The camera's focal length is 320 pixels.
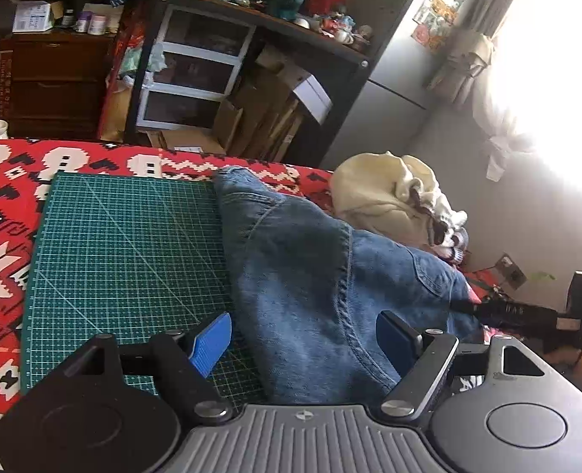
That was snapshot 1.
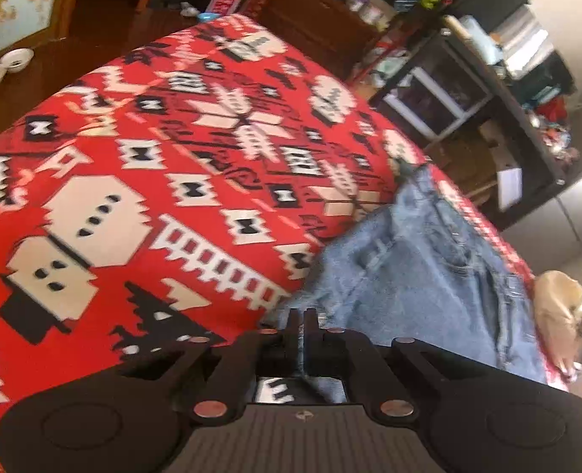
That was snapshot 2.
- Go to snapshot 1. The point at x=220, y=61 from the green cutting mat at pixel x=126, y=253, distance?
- Roughly 1.459 m in a straight line.
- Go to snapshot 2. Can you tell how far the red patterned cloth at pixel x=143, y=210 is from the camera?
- It's roughly 0.177 m from the lens.
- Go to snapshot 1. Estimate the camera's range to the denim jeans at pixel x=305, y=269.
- Approximately 0.281 m.
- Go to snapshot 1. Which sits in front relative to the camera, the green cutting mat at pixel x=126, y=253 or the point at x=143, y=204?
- The nearer one is the green cutting mat at pixel x=126, y=253.
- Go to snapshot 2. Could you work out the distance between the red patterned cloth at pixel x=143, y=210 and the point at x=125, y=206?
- It comes to 0.012 m.
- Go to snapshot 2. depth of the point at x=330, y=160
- It's roughly 0.318 m from the lens.
